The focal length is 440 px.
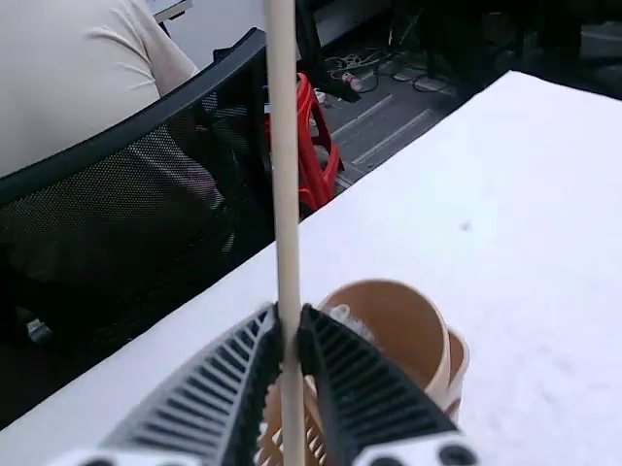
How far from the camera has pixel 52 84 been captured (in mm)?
510

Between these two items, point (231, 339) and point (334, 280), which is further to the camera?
point (334, 280)

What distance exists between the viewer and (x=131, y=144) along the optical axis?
1.539 ft

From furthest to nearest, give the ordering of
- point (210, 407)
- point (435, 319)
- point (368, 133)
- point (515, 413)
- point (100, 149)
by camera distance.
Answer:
point (368, 133), point (100, 149), point (515, 413), point (435, 319), point (210, 407)

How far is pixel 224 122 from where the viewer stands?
1.869ft

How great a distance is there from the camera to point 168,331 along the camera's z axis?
0.45 meters

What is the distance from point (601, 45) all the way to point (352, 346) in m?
1.52

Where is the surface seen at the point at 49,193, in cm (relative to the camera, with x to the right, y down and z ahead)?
(-26.5, -3.6, 46.5)

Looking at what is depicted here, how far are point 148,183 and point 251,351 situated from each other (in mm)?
465

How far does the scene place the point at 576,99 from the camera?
0.51 m

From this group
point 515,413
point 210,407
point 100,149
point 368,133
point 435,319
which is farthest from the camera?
point 368,133

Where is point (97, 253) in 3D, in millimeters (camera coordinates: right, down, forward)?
(-255, 32, 554)

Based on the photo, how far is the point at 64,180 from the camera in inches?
18.14

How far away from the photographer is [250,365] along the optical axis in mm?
105

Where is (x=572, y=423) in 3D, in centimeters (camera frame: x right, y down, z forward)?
(19.5, 14.1, 31.7)

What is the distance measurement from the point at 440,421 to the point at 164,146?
48.7cm

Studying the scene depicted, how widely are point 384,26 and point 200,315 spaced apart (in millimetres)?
1918

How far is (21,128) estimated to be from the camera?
50.8 centimetres

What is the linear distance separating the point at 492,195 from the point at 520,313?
0.13 meters

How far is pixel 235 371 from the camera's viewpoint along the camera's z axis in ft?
0.34

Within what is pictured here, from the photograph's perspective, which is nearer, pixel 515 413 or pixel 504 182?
pixel 515 413

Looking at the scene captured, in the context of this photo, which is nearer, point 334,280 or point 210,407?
point 210,407

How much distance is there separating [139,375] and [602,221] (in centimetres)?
46.0
